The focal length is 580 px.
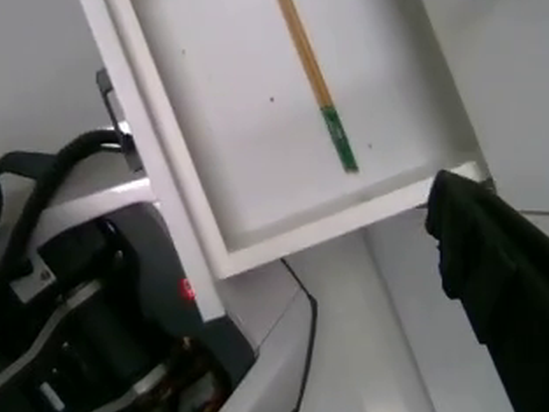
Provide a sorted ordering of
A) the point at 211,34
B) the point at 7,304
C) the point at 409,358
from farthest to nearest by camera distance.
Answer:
1. the point at 409,358
2. the point at 7,304
3. the point at 211,34

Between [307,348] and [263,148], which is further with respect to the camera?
[307,348]

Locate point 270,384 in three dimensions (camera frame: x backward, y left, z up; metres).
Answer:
(-0.752, 0.008, -0.234)

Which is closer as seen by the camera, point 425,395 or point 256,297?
point 256,297

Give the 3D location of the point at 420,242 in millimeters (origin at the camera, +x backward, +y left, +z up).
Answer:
(-677, -159, -42)

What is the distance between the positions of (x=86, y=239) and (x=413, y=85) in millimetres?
460

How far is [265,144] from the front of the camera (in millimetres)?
610

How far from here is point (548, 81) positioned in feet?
1.120

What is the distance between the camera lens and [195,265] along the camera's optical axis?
0.435 m

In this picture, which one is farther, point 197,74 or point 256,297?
point 256,297

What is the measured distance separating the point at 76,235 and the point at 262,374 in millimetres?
313

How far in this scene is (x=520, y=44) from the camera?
0.352m

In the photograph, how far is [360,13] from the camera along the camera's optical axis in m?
0.607

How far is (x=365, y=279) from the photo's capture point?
3.077 feet

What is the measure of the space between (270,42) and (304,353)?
40.2cm

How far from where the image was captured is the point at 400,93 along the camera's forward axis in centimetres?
61.4

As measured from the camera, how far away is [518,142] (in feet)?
1.298

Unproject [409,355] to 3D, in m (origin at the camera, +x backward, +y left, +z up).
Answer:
(-0.950, -0.207, -0.237)

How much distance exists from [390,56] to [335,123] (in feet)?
0.287

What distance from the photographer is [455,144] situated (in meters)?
0.619

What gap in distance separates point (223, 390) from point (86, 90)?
21.99 inches

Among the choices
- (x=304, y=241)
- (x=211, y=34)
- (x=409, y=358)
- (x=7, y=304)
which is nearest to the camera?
(x=304, y=241)

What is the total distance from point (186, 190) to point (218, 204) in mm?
146
